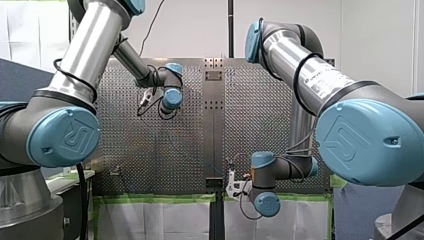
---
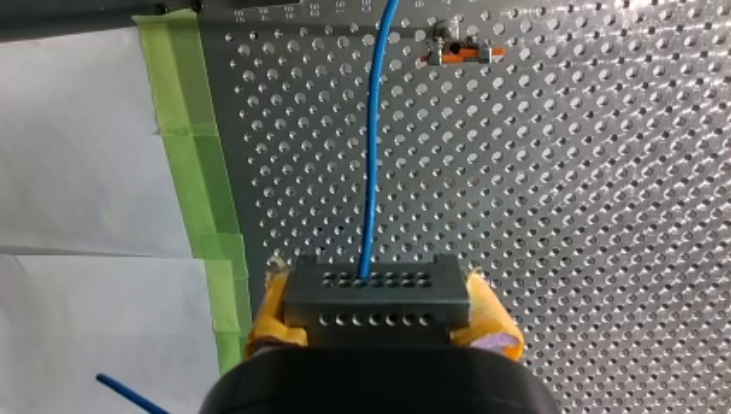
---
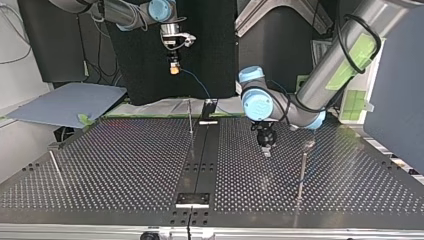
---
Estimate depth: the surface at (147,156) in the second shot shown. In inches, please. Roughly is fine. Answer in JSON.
{"value_in": 18}

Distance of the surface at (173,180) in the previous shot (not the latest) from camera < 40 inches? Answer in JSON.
{"value": true}

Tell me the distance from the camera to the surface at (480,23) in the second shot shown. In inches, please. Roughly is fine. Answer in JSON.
{"value_in": 16}

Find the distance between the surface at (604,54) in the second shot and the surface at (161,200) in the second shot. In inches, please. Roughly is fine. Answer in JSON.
{"value_in": 15}

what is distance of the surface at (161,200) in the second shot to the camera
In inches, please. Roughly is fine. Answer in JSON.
{"value_in": 19}

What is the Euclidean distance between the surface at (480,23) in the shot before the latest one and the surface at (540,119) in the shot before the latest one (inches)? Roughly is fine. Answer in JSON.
{"value_in": 4}

